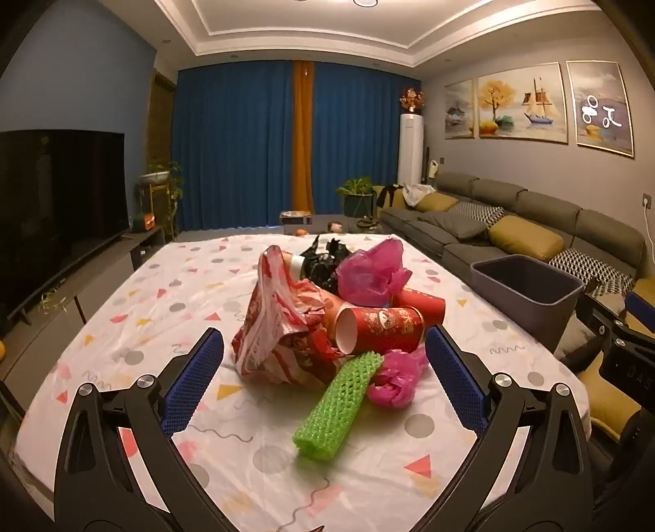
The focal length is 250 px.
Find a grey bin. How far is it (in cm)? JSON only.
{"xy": [535, 294], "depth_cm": 46.0}
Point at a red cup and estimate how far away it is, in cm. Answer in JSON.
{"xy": [430, 307], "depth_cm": 32.5}
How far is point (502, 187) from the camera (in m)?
1.825
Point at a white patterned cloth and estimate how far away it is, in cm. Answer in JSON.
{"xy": [399, 458], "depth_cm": 16.4}
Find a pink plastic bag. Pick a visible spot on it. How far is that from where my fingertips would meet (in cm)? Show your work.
Where the fingertips would meet: at (324, 325), depth ≈ 13.1 cm
Pink plastic bag: at (371, 276), depth ≈ 33.4 cm
Forward = object depth − fingertip depth = 33.4 − 13.1 = 20.3 cm
Right of the fingertips ≈ 6.4 cm
Down from the fingertips ≈ -1.4 cm
Straight-line distance = √(forward² + right² + down²) = √(20.3² + 6.4² + (-1.4)²) = 21.3 cm
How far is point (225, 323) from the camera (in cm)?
35.3
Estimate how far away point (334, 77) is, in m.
2.798
